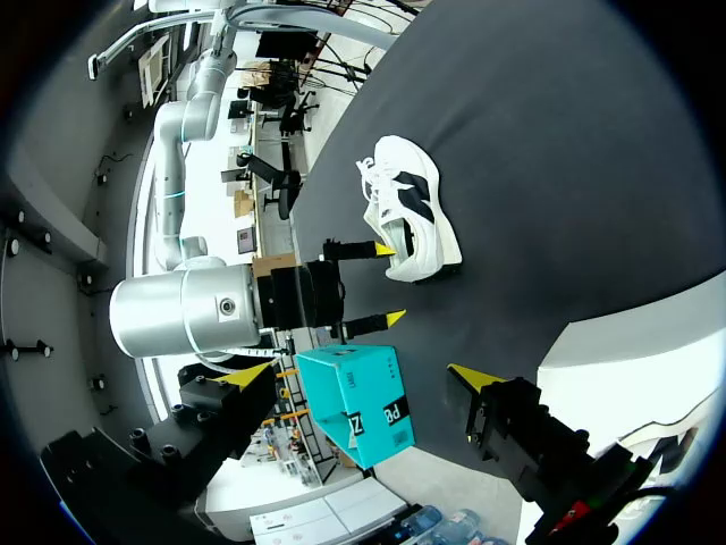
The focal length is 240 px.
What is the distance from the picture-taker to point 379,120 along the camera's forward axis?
1.581ft

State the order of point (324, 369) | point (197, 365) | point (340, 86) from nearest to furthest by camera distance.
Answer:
point (324, 369), point (197, 365), point (340, 86)

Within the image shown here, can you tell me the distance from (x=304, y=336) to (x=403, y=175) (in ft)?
10.846

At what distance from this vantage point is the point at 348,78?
3.460 ft

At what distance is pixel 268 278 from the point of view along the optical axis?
25.6cm

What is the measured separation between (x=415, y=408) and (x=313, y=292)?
445 mm

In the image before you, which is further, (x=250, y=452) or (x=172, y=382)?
(x=250, y=452)

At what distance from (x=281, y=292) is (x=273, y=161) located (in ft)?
14.047

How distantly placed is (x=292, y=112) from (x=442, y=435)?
3763 mm

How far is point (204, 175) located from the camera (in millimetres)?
3019

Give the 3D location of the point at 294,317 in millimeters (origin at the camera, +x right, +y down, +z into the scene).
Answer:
(-72, 43, 253)

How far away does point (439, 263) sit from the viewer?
35.0 centimetres

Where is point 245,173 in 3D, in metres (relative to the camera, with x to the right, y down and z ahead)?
(-1.683, -1.538, 2.981)

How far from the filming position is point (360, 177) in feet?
1.931

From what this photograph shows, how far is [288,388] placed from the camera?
8.190 ft

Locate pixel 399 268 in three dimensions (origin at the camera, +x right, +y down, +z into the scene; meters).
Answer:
(0.057, -0.014, 0.344)

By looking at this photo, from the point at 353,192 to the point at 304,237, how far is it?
0.468m

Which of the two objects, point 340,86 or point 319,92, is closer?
point 340,86

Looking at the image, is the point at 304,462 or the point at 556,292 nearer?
the point at 556,292

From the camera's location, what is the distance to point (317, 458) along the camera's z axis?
2.971 metres

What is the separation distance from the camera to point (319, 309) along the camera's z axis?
0.756 feet

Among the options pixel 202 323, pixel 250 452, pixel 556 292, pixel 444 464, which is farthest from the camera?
pixel 250 452

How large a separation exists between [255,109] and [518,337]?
14.982ft
